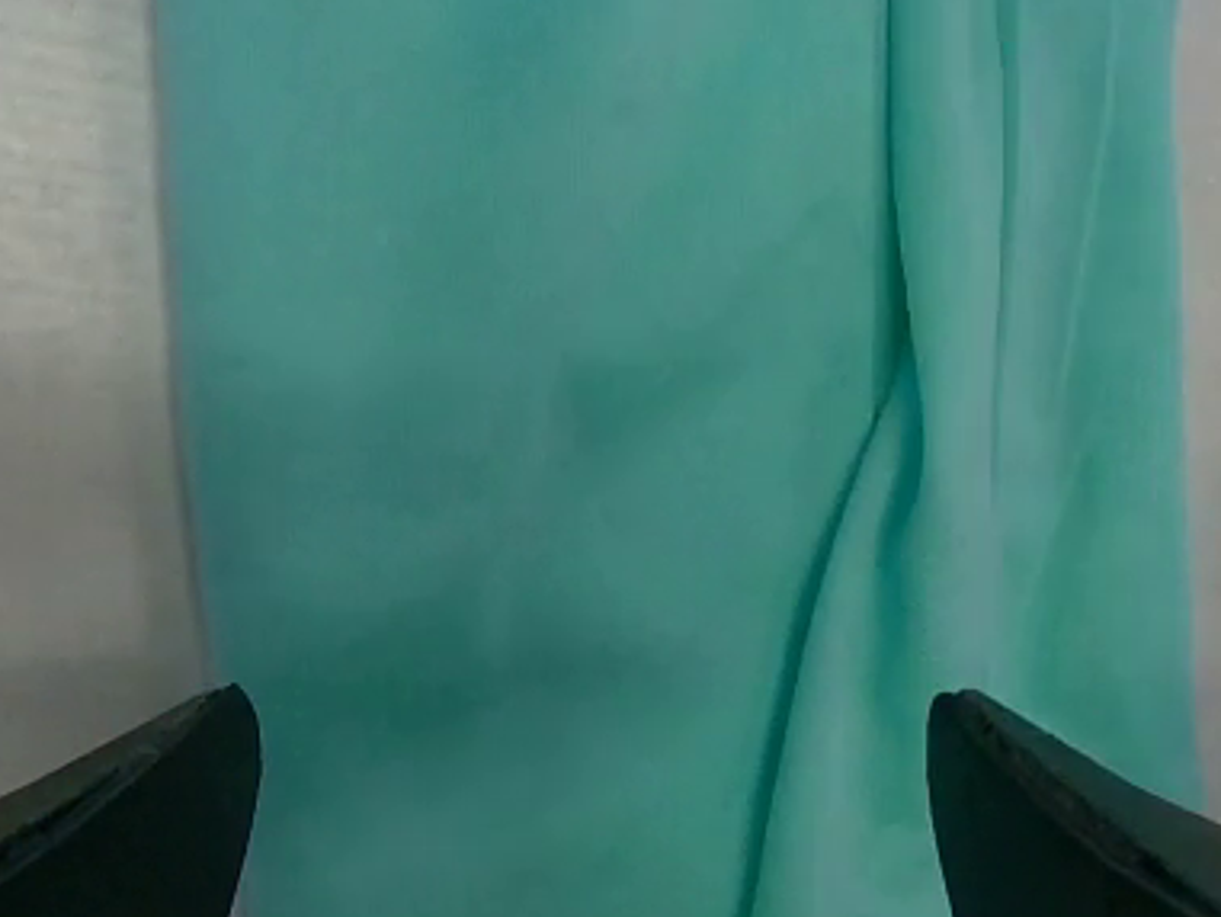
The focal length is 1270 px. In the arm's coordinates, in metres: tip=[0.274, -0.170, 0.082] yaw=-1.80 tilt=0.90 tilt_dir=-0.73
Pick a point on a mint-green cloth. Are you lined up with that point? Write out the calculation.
Mint-green cloth: at (677, 232)
Where the gripper would land if lowered vertically: (408, 631)
Gap right in the image: about 0.048 m
Gap up in the image: about 0.066 m
Image right, in the arm's axes = (cos(yaw), sin(yaw)) = (cos(-1.80), sin(-1.80)) = (-0.227, -0.974)
Image up, in the arm's axes = (-sin(yaw), cos(yaw)) = (0.974, -0.227)
Move = gap right * image right + gap up * image up = 0.048 * (-0.227, -0.974) + 0.066 * (0.974, -0.227) = (0.053, -0.062) m
Target = tip + move = (0.274, -0.170) + (0.053, -0.062) = (0.327, -0.232) m
Distance to move = sqrt(0.053^2 + (-0.062)^2) = 0.082 m
Lined up (within 0.02 m)? 0.082 >= 0.02, so no
